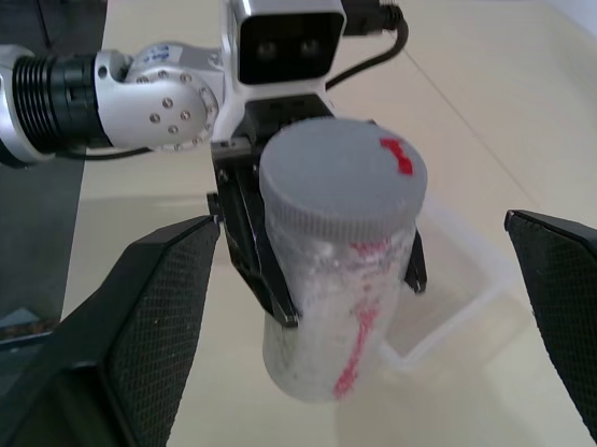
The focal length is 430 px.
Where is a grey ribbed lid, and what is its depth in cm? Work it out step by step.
Location: (337, 183)
Opposite edges: (260, 171), (425, 189)
Size in pixels = sqrt((425 - 260)^2 + (189 - 171)^2) = 166 px
True size: about 4.4 cm
Distance from the camera = focal length * true size / size in pixels = 430 * 4.4 / 166 = 11.4 cm
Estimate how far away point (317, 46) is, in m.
0.17
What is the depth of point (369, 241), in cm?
10.8
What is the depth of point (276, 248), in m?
0.13
